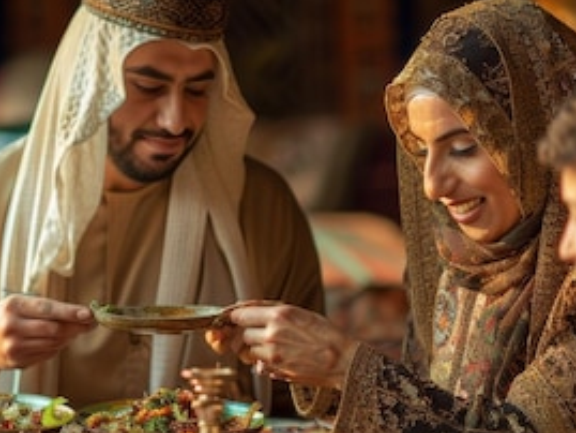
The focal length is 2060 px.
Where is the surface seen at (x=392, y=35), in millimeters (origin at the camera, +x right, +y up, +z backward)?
(604, 1045, -12014)

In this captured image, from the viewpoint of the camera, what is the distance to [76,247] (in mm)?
4175

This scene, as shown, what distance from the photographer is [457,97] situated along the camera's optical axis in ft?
11.4

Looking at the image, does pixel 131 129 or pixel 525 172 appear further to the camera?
pixel 131 129

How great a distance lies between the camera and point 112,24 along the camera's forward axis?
411 centimetres

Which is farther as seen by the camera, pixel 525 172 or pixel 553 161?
pixel 525 172

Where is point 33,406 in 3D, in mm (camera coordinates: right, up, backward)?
(-456, -339, -3669)

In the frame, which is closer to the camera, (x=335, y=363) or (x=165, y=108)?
(x=335, y=363)

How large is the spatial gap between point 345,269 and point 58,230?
3399 millimetres

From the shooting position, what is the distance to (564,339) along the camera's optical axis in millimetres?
3389

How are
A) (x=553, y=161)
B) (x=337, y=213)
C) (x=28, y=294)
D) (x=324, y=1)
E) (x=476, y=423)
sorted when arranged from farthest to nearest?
(x=324, y=1), (x=337, y=213), (x=28, y=294), (x=476, y=423), (x=553, y=161)

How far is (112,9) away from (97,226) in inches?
18.5

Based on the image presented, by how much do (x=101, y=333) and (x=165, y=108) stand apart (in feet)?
1.63

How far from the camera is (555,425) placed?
10.8ft

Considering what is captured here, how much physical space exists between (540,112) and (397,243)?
16.1 ft

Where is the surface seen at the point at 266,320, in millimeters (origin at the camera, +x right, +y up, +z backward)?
(-35, -172, -3419)

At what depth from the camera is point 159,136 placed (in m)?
4.13

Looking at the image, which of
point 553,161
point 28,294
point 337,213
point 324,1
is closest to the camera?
point 553,161

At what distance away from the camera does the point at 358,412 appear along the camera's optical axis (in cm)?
334

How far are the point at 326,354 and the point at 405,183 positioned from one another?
628 mm

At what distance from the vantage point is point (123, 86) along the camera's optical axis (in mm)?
4075

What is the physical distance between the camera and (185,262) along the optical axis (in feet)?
13.9

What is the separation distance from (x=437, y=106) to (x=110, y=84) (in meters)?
0.84
